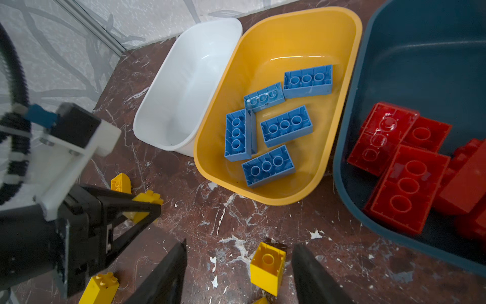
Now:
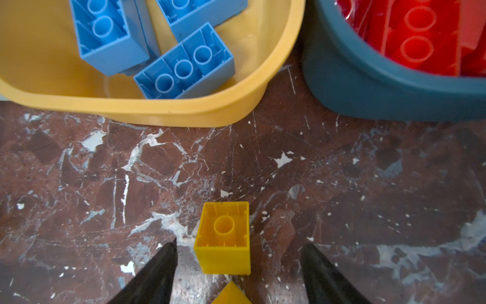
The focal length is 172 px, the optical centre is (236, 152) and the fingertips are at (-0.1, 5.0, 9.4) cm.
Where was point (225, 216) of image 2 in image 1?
[270, 255]
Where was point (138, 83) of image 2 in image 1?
[243, 168]
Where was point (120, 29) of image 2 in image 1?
[243, 147]
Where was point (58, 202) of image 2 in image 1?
[191, 210]
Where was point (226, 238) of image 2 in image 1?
[268, 267]
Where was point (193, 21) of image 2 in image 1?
[277, 141]
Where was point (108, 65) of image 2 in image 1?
[233, 159]
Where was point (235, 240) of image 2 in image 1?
[272, 270]
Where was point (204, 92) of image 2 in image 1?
[274, 179]
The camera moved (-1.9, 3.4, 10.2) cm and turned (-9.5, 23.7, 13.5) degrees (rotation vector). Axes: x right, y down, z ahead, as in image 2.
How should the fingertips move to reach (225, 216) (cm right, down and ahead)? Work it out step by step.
Match in image 1: (270, 255)
Lens distortion: small
With the camera's turn undone = (270, 255) rotated by (9.5, -23.7, -13.5) degrees = (217, 216)
Disparity in x = 217 - 225 = -8 px, too small to triangulate
Estimated depth ~ 11.3 cm
Right of the camera ~ -0.7 cm
Down from the camera ~ 3.9 cm
Offset = (right, down, depth) - fingertips = (-0.7, 3.9, 11.3) - (-0.1, 5.0, 9.4) = (-0.6, -1.1, 1.9) cm
Between the fingers? no
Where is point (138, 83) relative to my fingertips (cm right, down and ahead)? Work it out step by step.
Match in image 1: (243, 168)
Lens distortion: small, but non-square pixels can throw off triangulation
Estimated depth ~ 11.6 cm
Right of the camera ~ -6.6 cm
Down from the camera ~ -4.4 cm
Offset = (right, down, depth) - fingertips = (-6.6, -4.4, 11.6) - (-0.1, 5.0, 9.4) = (-6.5, -9.4, 2.2) cm
Between the fingers? no
